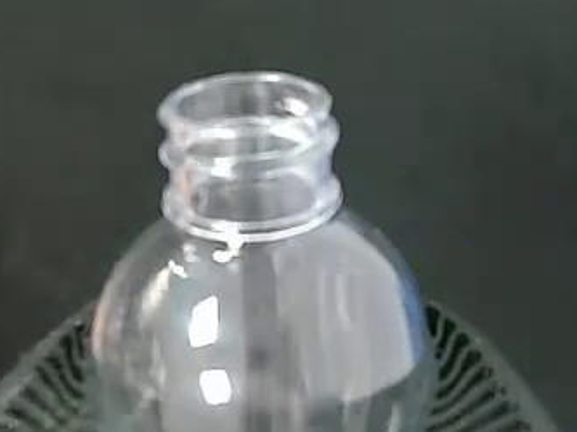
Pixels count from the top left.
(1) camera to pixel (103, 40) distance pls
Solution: It's 0.317 m away.
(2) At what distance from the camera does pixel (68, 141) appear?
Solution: About 0.308 m.
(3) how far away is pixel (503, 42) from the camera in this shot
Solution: Close to 0.317 m.
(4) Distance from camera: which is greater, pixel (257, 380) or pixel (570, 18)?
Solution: My answer is pixel (570, 18).
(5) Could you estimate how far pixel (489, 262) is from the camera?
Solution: The depth is 0.301 m.
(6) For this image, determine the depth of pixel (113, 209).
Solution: The camera is 0.303 m from pixel (113, 209).
